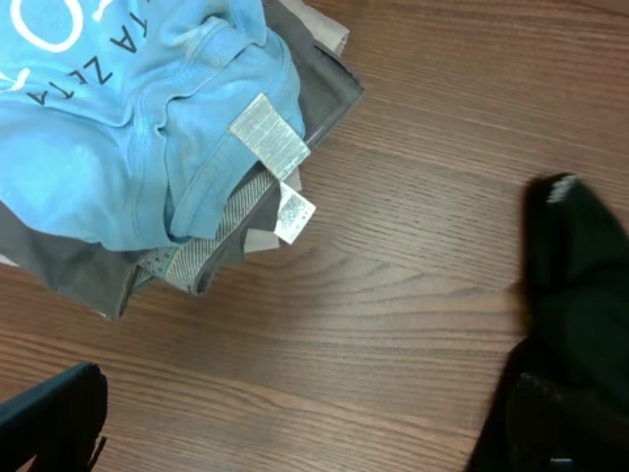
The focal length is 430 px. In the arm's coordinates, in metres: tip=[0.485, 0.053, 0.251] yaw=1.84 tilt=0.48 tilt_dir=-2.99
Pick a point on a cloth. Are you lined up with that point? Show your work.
Cloth: pixel (87, 118)
Where the gripper would land: (290, 284)
Error right in the picture ≈ -0.121 m
Error up in the picture ≈ 0.106 m
Picture right, in the arm's axes = (cos(yaw), sin(yaw)) = (cos(1.84), sin(1.84)) = (-0.266, 0.964)
Picture up, in the arm's axes = (-sin(yaw), cos(yaw)) = (-0.964, -0.266)
Move = error right × picture right + error up × picture up = -0.121 × (-0.266, 0.964) + 0.106 × (-0.964, -0.266) = (-0.070, -0.145) m
Goal = tip + move = (0.485, 0.053) + (-0.070, -0.145) = (0.415, -0.092) m
Distance to move = √((-0.070)² + (-0.145)²) = 0.161 m
Lined up (within 0.02 m)? 0.161 ≥ 0.02, so no
